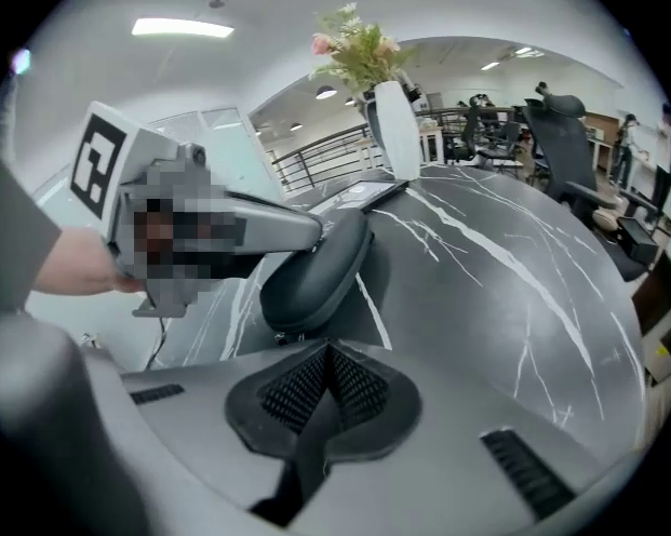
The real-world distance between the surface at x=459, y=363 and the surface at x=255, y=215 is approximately 16.0 centimetres.
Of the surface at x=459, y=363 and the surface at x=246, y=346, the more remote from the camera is the surface at x=246, y=346.
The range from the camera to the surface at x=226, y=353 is 14.8 centimetres.
